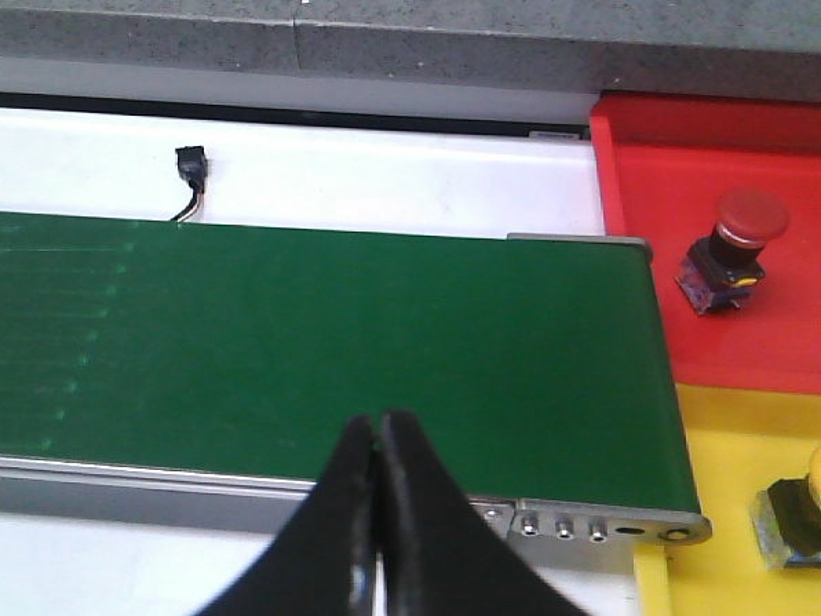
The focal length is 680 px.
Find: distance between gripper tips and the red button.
Looks like 13.2 in.
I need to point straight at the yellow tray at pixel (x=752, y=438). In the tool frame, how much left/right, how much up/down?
You'd move 7.9 in to the right and 5.5 in down.
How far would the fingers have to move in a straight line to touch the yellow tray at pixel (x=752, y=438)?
About 13.0 in.
